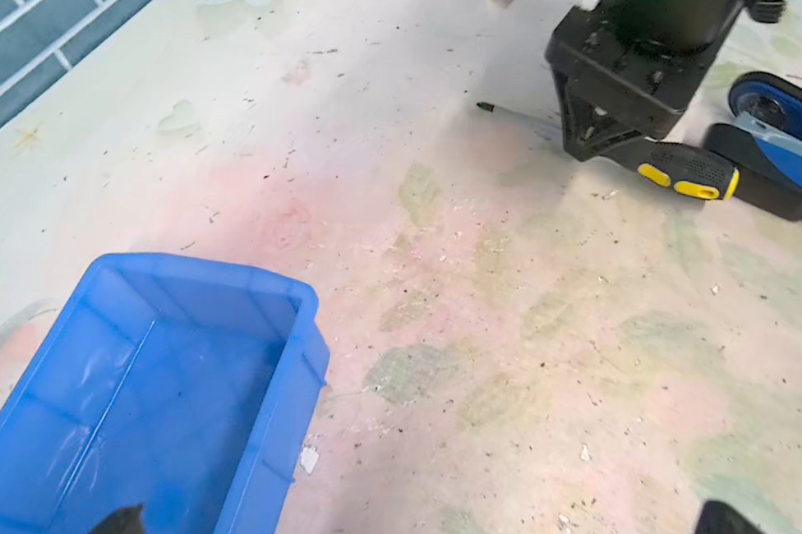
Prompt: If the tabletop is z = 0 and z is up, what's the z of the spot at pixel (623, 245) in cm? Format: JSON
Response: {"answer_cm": 0.0}

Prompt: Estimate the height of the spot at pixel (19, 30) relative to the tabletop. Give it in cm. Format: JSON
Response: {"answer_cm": 2.8}

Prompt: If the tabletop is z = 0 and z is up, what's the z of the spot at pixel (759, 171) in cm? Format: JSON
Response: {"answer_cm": 3.2}

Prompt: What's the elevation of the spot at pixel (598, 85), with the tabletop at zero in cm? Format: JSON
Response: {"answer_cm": 11.4}

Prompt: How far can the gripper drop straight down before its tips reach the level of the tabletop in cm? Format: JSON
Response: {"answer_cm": 18.3}

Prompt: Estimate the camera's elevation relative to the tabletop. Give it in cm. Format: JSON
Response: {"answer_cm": 28.7}

